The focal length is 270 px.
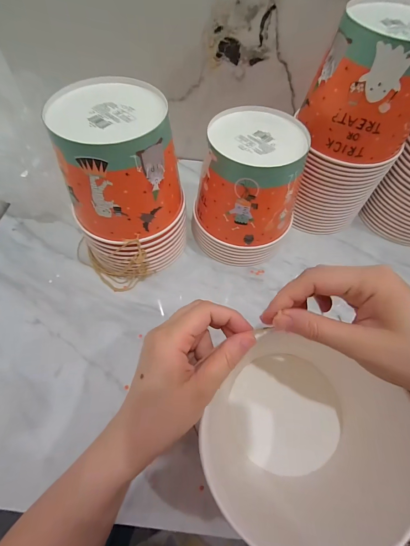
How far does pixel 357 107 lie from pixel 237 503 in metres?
0.426

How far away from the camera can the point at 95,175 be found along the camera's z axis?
0.947 ft

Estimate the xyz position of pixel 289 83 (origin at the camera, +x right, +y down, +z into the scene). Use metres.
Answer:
(0.141, -0.316, 0.454)

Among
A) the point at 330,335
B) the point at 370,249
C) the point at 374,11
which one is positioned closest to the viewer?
the point at 330,335

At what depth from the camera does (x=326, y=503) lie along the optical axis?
0.289 meters

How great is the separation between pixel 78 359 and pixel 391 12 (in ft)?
1.918

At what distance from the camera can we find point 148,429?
0.202m

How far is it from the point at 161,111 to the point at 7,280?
344mm

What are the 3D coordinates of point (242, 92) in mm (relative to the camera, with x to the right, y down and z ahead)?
(65, -312, 472)

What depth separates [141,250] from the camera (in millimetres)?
376

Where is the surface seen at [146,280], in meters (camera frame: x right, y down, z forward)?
(-0.093, 0.013, 0.435)

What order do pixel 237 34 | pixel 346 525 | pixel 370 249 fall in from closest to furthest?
pixel 346 525, pixel 237 34, pixel 370 249

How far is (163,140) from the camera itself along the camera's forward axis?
0.985 feet

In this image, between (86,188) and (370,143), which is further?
(370,143)

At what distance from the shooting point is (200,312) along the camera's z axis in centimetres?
21.8

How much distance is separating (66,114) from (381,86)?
349mm

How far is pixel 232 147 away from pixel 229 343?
0.242 meters

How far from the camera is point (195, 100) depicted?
1.613ft

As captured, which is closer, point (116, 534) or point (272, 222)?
point (272, 222)

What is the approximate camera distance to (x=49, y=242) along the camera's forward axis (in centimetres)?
46.6

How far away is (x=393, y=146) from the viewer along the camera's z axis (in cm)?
36.5

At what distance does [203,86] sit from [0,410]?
568 mm
